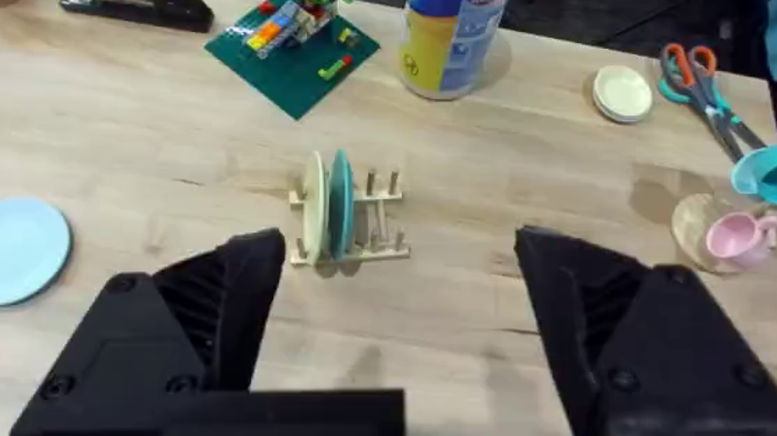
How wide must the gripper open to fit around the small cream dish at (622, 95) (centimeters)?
Somewhere near 8.2cm.
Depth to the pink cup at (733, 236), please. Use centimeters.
Approximately 56.7cm.
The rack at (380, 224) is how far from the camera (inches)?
Somewhere near 22.6in.
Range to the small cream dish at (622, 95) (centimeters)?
I'd say 67.1cm.
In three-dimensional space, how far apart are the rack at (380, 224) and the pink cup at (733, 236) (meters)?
Close to 0.393m.
